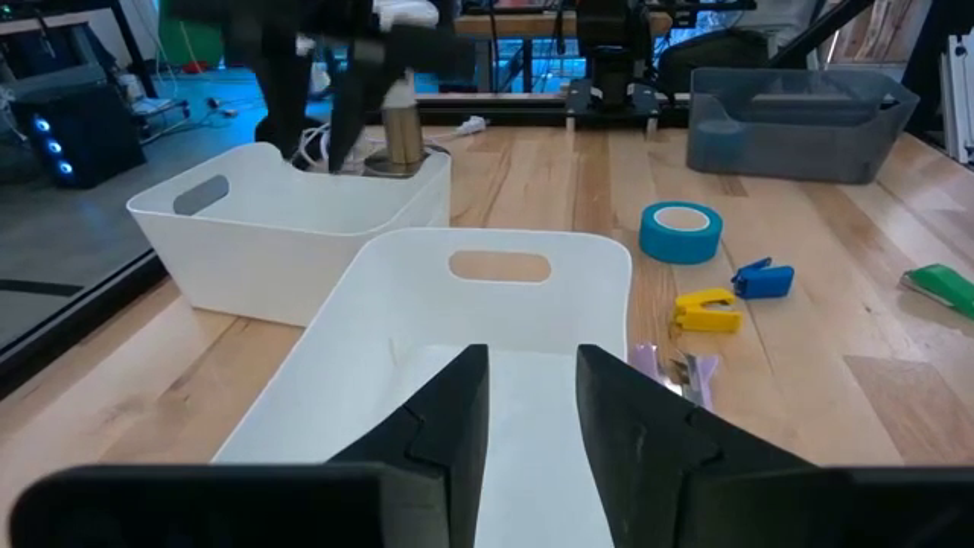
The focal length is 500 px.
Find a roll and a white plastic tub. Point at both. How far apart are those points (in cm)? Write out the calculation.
Roll: at (681, 229), depth ≈ 38.2 cm
White plastic tub: at (259, 227), depth ≈ 28.4 cm
Gap in the image plane ≈ 28.2 cm
Depth gap = 38.2 - 28.4 = 9.8 cm
Total distance = √(gap in the image plane² + depth gap²) = √(28.2² + 9.8²) = 29.9 cm
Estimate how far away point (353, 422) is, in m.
0.240
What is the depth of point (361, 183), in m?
0.409
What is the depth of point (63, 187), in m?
2.854
